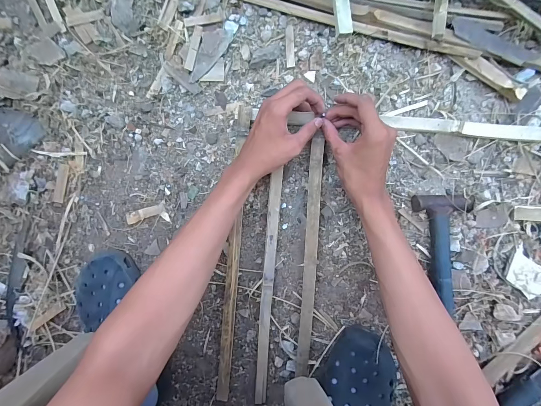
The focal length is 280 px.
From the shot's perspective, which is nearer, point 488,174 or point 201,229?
point 201,229

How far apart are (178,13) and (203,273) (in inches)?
16.61

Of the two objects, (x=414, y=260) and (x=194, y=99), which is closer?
(x=414, y=260)

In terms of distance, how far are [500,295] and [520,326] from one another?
0.182 feet

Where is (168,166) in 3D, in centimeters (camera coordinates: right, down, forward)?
(-17.6, -6.4, 48.3)

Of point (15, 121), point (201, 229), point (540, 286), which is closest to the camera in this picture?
point (201, 229)

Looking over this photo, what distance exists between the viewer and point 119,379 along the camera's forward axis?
0.832 feet

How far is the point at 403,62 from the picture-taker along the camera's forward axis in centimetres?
43.8

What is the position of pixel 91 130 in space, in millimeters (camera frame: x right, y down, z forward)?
(-314, -128, 492)

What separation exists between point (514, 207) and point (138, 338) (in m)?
0.540

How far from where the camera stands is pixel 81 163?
0.492m

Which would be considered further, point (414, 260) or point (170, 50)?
point (170, 50)

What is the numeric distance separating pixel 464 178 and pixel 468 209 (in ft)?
0.184

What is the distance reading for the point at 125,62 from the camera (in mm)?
490

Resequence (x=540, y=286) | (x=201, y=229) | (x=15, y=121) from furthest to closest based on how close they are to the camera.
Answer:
(x=15, y=121) → (x=540, y=286) → (x=201, y=229)

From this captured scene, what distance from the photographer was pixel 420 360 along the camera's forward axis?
319mm

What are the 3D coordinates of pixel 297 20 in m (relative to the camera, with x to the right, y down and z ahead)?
(0.043, -0.293, 0.448)

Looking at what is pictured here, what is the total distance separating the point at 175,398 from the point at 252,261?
295mm

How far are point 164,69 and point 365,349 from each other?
560 millimetres

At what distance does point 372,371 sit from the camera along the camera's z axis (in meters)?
0.428

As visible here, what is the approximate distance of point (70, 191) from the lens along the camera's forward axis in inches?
19.47

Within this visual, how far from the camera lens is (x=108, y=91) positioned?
1.612 ft

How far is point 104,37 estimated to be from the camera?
47.4 centimetres
